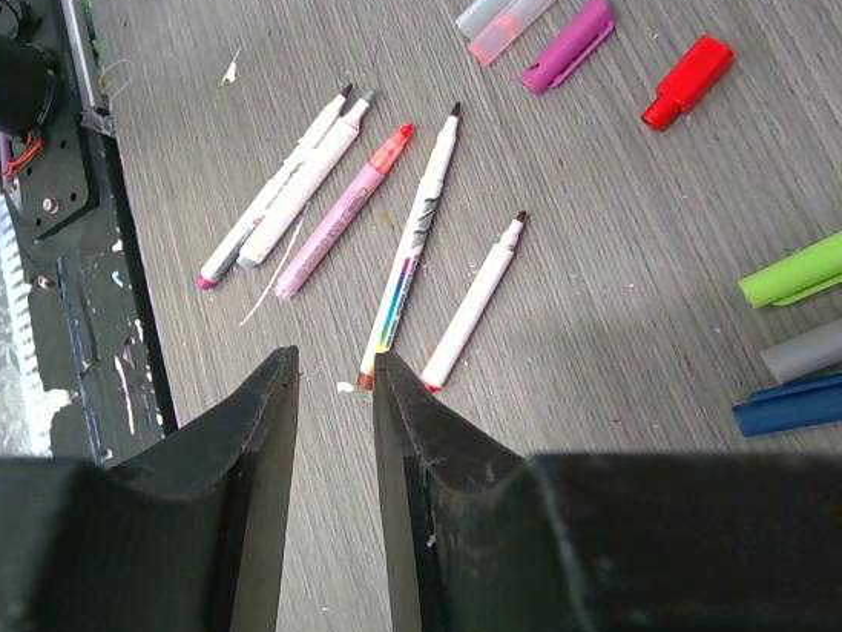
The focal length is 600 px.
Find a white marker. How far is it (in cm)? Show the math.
Location: (342, 134)
Edges: (243, 265), (373, 92)
Apparent size = sqrt((373 - 243)^2 + (265 - 92)^2) = 216 px
Actual size ≈ 10.9 cm
Distance from the camera = focal length * actual size / apparent size = 600 * 10.9 / 216 = 30.3 cm
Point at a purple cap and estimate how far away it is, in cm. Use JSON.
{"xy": [591, 26], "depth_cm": 23.3}
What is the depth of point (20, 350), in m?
0.43
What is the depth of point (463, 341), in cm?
26.0
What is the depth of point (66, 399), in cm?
39.6
